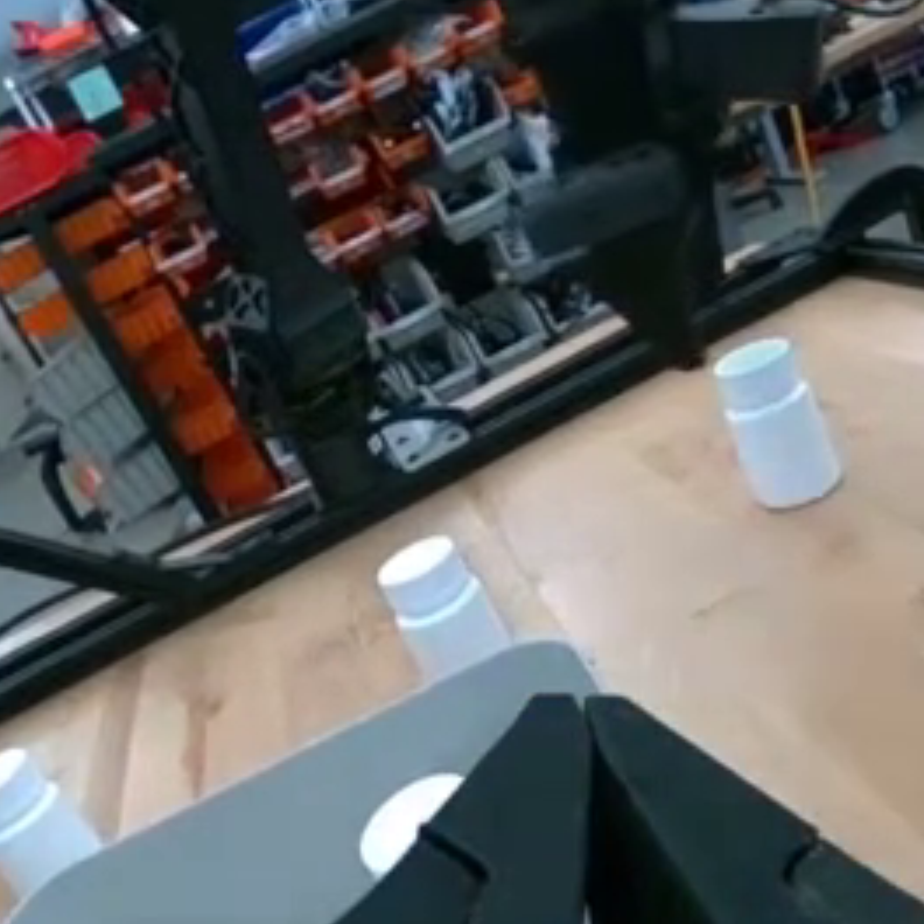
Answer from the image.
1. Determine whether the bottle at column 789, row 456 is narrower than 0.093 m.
yes
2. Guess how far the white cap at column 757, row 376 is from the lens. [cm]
50.0 cm or so.
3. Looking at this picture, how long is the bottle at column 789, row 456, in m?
It's 0.077 m long.
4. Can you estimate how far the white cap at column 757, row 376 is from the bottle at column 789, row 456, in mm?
Around 40 mm.
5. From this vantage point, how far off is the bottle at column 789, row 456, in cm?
51.1 cm, roughly.
